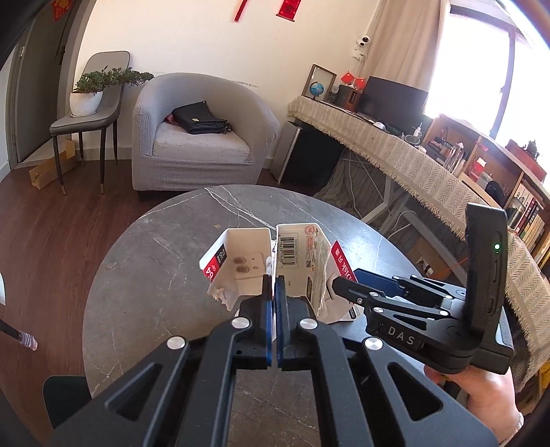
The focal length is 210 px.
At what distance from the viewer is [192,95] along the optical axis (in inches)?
41.96

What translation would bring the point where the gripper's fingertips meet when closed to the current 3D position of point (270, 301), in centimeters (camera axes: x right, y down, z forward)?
(-0.1, 0.0, -3.5)

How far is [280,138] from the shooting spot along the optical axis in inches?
62.70

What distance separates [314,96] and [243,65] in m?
0.597

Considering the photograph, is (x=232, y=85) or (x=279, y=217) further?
(x=232, y=85)

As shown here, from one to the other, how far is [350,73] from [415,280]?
1905mm

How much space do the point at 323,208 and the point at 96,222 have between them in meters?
1.026

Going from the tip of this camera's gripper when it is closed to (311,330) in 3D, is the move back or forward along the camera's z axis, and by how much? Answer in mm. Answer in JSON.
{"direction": "back", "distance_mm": 55}

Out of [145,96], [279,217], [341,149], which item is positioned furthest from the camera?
[341,149]

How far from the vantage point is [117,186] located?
99.8cm

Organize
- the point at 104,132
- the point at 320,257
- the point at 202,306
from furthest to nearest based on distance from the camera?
1. the point at 104,132
2. the point at 202,306
3. the point at 320,257

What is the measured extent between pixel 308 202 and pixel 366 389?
35.7 centimetres

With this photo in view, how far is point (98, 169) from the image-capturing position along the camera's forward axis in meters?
1.057

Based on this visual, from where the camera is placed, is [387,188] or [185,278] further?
[387,188]

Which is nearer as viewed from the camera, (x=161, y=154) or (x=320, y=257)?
(x=320, y=257)

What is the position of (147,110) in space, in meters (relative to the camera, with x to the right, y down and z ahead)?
(-0.504, -0.469, 0.641)

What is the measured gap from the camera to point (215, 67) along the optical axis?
1084 mm

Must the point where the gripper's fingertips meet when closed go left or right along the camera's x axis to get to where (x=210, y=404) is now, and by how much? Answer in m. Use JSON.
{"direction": "left", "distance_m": 0.017}

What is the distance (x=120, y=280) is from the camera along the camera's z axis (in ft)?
0.512

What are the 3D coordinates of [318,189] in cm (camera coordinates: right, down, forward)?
(39.1, -32.8, 176.9)

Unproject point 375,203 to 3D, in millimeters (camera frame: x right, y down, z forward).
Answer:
(733, -173, 1385)

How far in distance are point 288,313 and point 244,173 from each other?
1045 millimetres

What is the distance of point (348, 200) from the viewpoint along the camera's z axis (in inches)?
62.42

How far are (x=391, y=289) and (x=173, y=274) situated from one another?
0.694 ft

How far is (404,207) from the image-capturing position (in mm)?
1024

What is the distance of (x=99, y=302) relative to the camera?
0.130 metres

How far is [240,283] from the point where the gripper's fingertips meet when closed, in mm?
26
